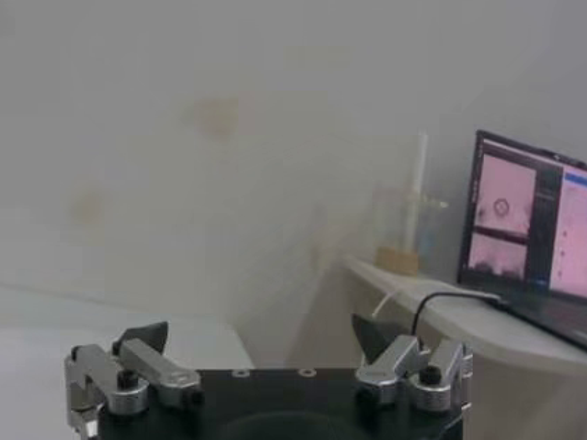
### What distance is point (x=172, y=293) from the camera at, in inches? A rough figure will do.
29 inches

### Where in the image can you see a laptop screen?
(x=552, y=226)

